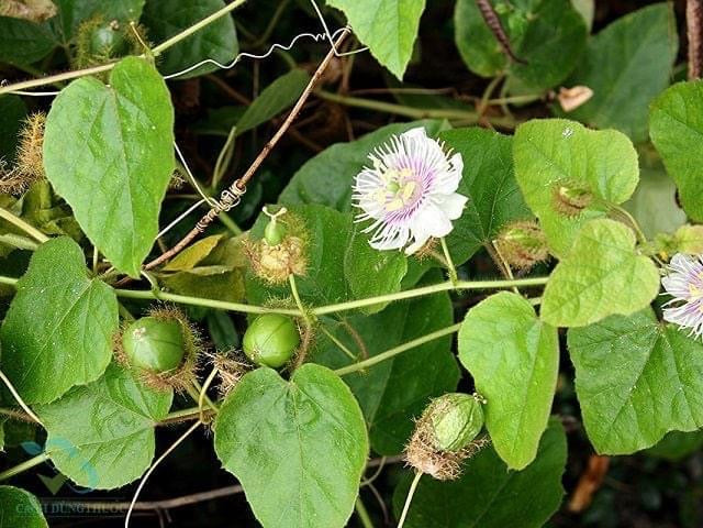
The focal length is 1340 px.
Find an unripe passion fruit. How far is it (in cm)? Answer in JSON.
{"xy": [154, 344], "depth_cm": 47.7}
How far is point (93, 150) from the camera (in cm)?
45.5
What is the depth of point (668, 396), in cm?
49.5
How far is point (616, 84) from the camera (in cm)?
69.3
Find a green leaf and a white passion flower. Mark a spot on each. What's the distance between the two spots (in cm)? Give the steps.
Green leaf: pixel (114, 158), depth ≈ 45.3 cm
White passion flower: pixel (409, 191), depth ≈ 47.1 cm
Gap across the image ≈ 10.0 cm
Depth gap = 47.1 − 45.3 = 1.8 cm
Total distance = √(gap across the image² + depth gap²) = √(10.0² + 1.8²) = 10.2 cm
